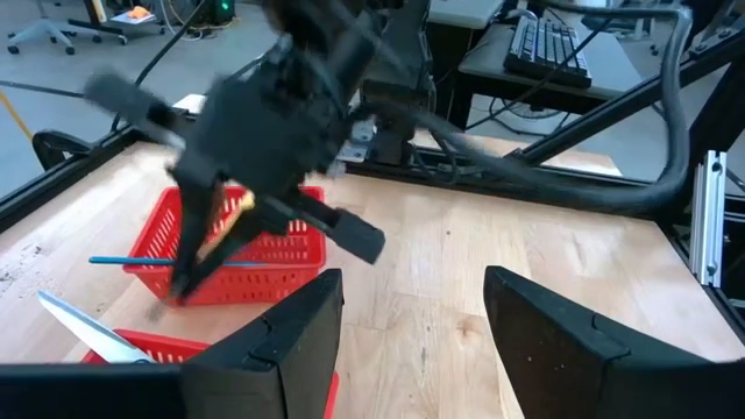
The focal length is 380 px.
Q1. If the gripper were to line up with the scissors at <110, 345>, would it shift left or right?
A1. Left, as far as I can tell.

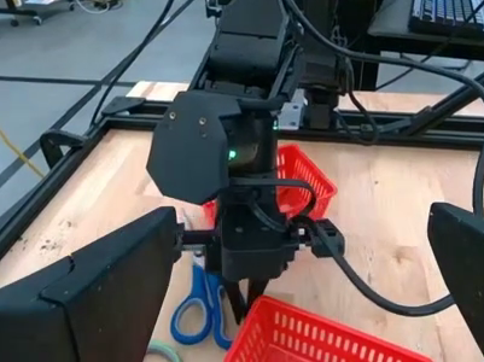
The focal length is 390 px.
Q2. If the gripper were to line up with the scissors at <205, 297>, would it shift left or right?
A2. Left, as far as I can tell.

